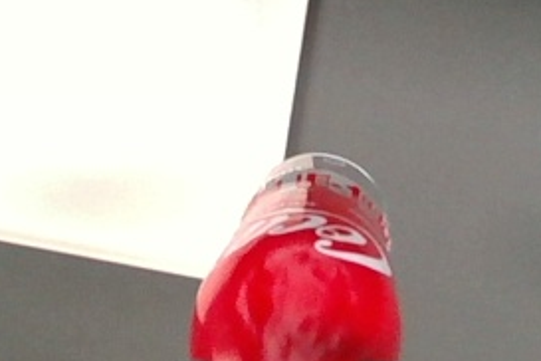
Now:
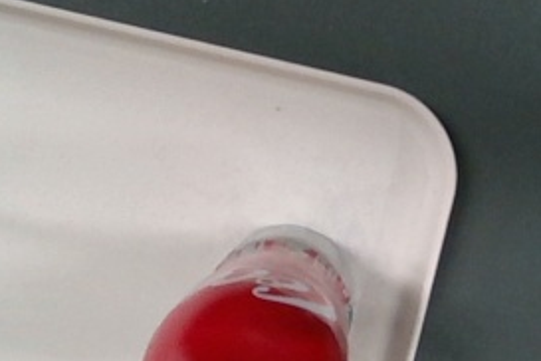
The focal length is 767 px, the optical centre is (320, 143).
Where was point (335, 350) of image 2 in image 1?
moved
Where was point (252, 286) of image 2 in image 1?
moved
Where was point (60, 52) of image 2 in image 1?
out of view
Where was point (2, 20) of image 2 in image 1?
out of view
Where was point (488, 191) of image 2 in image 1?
out of view
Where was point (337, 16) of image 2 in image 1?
out of view
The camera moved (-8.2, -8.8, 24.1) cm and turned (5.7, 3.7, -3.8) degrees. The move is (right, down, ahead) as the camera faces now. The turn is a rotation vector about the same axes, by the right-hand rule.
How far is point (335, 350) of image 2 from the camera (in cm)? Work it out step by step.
In image 1: it moved, so can't triangulate
Depth ~ 18.5 cm
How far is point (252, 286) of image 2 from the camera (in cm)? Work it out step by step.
In image 1: it moved, so can't triangulate
Depth ~ 19.0 cm
